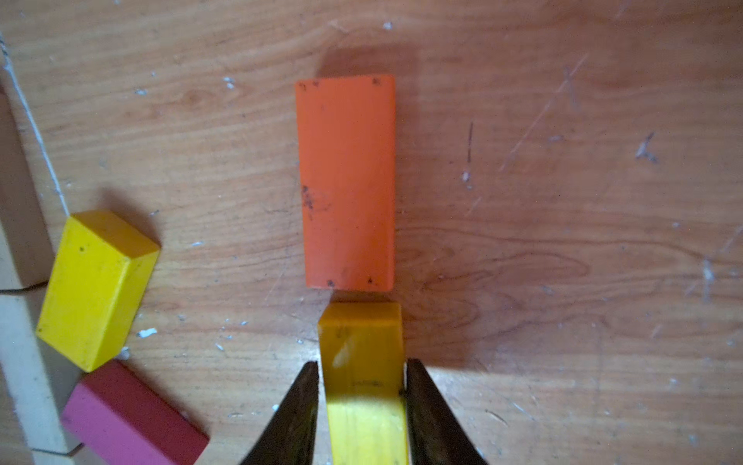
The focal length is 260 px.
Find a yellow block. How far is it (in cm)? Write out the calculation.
Location: (106, 257)
Opposite edges: (66, 357), (120, 218)
Size in the image = √((120 − 66)² + (357 − 218)²) = 149 px
Real size ≈ 6.2 cm
Depth = focal length × real size / size in the image = 260 × 6.2 / 149 = 10.8 cm
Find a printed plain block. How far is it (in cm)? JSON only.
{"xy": [117, 415], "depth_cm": 11.5}
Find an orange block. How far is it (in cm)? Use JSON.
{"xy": [344, 107], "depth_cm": 7.6}
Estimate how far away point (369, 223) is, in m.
0.081
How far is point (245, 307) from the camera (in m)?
0.111
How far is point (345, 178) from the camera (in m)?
0.080
